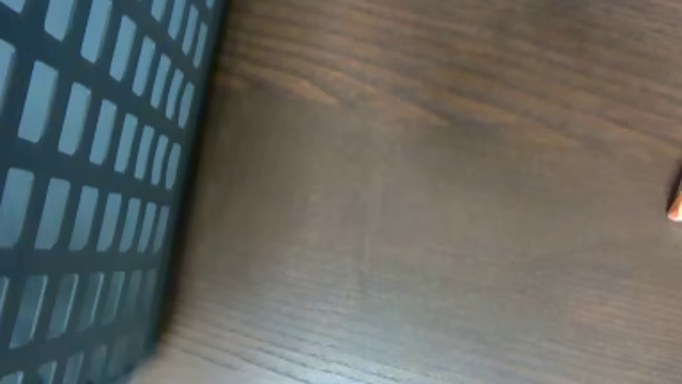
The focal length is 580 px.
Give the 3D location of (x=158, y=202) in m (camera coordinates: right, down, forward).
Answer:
(-0.099, 0.006, 0.330)

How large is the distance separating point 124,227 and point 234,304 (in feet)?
0.371

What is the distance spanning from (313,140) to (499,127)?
0.122 meters

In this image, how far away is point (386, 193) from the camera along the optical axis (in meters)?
0.377

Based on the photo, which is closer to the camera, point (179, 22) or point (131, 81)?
point (131, 81)

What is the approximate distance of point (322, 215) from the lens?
38.1 cm

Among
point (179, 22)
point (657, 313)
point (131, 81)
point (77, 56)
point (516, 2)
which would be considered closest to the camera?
point (77, 56)

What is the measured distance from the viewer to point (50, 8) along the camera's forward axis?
0.202 meters

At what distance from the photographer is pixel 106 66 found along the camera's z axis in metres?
0.245

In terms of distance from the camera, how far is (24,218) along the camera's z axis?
207mm

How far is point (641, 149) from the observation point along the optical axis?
35.6 centimetres

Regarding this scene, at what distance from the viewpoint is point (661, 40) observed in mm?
363

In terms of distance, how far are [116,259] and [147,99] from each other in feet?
0.256

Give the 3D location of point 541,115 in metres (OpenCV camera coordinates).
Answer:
(0.131, -0.050, 0.368)

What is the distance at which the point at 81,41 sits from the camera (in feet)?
0.731

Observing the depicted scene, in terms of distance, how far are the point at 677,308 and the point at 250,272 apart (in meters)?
0.273

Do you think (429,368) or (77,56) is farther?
(429,368)

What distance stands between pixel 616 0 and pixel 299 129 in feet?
0.743

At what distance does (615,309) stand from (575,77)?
0.498 ft

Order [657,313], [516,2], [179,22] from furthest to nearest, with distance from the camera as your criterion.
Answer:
[516,2]
[657,313]
[179,22]

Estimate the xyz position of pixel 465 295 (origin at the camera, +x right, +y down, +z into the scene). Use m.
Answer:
(0.080, 0.066, 0.361)

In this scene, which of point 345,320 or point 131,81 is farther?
point 345,320

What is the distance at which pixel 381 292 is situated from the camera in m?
0.369
